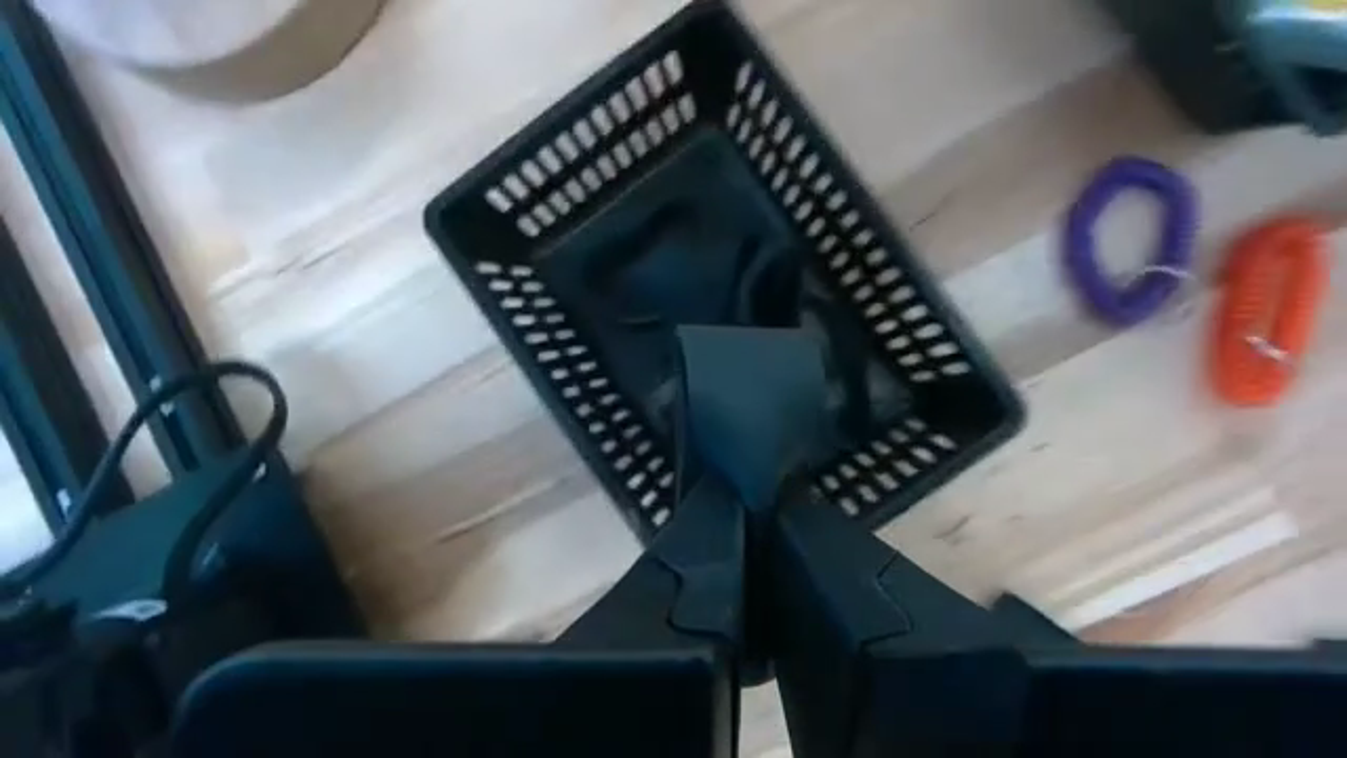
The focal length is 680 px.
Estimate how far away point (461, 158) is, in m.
0.26
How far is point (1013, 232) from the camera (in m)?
0.24
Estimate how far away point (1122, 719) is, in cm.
3.6
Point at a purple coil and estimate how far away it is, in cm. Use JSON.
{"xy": [1129, 304], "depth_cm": 23.2}
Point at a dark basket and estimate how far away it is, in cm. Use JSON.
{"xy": [685, 127], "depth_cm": 24.4}
